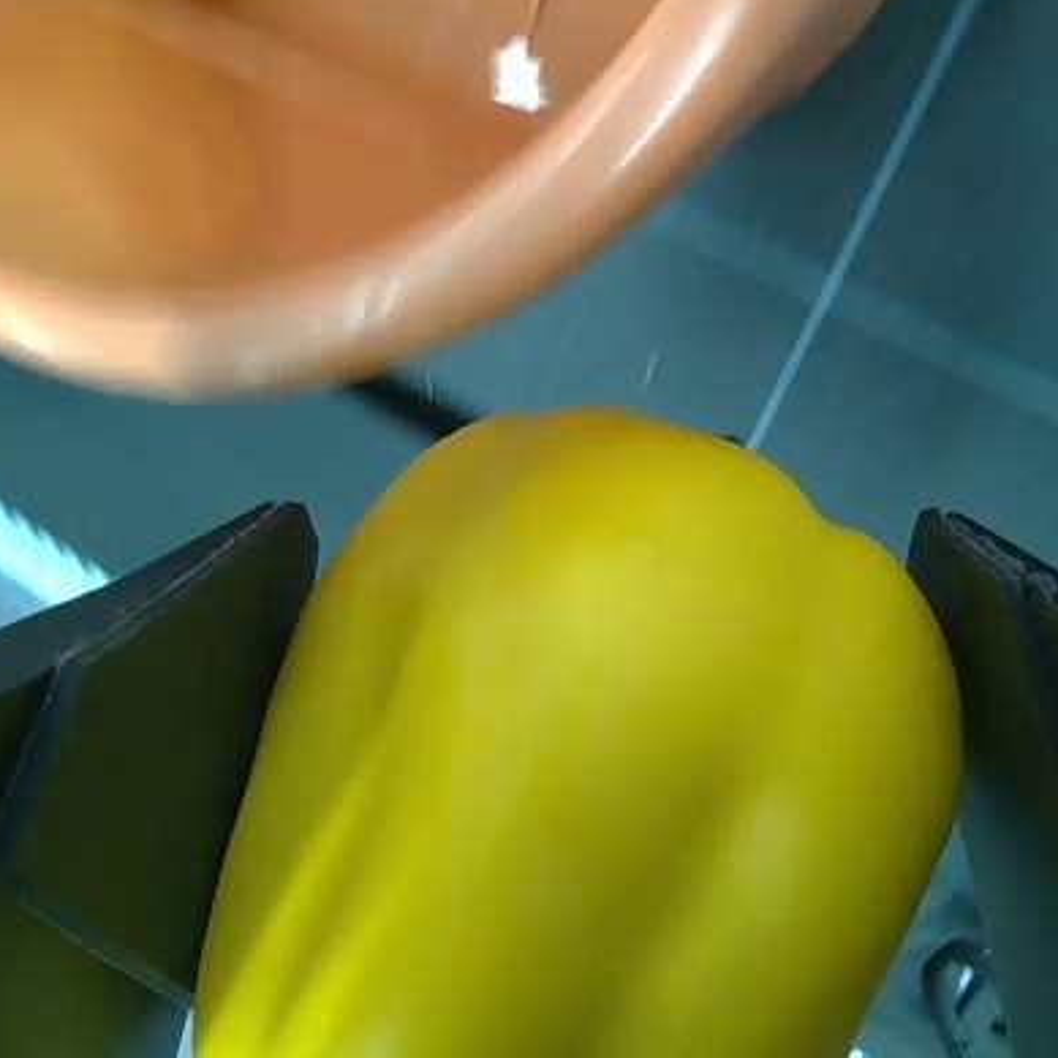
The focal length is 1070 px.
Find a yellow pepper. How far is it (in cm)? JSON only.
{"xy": [605, 792], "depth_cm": 9.2}
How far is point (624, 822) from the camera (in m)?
0.092
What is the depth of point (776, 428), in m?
0.258
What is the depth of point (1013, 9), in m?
0.215
